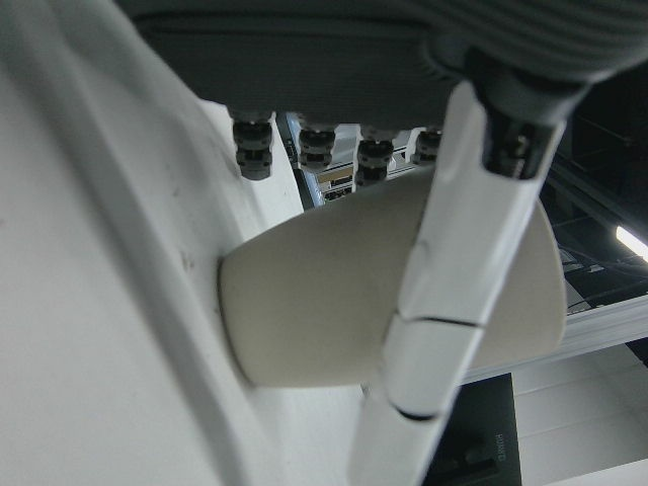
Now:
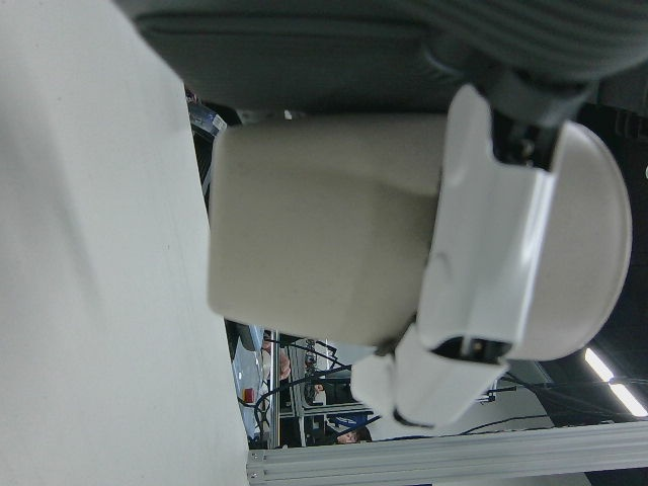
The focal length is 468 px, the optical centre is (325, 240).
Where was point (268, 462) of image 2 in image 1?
hidden
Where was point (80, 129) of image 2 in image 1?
hidden
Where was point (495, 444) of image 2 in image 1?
[582, 322]
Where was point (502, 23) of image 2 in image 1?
on the gripper
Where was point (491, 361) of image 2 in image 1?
on the gripper
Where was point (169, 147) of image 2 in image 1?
hidden
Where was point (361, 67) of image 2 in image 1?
on the gripper
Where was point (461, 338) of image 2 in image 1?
on the gripper
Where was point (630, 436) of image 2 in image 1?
out of view
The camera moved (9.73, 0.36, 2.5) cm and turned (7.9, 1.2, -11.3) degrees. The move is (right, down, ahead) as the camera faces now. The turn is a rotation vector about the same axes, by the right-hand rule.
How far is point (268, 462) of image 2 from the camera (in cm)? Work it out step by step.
In image 1: hidden, so can't triangulate
Depth: about 68.0 cm
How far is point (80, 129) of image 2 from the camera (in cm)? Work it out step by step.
In image 1: hidden, so can't triangulate
Depth: about 28.5 cm
